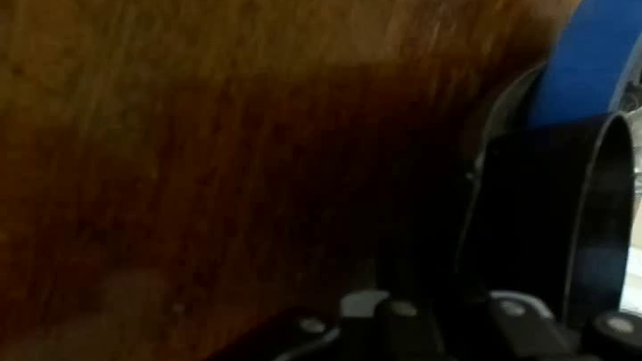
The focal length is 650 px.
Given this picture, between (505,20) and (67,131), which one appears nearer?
(67,131)

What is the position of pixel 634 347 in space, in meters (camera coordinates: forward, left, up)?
(0.115, -0.054, -0.029)

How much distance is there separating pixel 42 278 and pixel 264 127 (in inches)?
2.42

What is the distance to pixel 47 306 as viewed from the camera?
4.64 inches

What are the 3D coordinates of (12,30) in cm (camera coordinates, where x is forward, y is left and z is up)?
(10.0, 4.8, 2.3)

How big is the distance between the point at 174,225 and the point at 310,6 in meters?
0.061

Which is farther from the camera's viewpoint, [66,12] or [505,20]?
[505,20]

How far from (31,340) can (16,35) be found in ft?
0.179

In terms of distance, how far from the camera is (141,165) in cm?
12.7

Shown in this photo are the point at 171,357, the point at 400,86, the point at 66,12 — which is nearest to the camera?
the point at 66,12

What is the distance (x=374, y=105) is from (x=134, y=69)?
3.40 inches

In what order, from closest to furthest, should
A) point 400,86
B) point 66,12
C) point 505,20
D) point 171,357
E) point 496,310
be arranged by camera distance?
point 66,12 → point 496,310 → point 171,357 → point 400,86 → point 505,20

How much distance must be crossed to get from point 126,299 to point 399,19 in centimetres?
11.0

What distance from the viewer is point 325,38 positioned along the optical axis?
16.4 cm

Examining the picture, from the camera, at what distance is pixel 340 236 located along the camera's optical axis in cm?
19.5

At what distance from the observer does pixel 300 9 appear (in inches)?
6.07

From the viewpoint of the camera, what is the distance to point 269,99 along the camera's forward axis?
0.504ft

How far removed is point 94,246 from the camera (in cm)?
12.3

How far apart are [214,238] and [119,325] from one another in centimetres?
3.0

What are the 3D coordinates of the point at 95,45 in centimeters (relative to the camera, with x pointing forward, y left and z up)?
(11.3, 3.9, 2.3)

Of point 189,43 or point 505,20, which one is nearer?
point 189,43

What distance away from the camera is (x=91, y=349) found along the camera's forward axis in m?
0.129

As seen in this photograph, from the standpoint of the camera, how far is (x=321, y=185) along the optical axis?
180 mm
